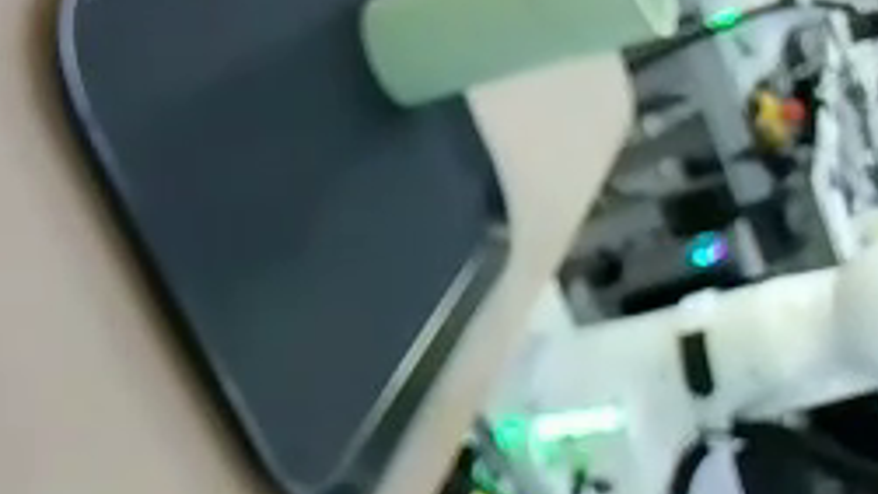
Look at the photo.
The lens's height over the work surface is 31.3 cm.
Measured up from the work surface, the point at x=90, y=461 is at 0.0 cm.
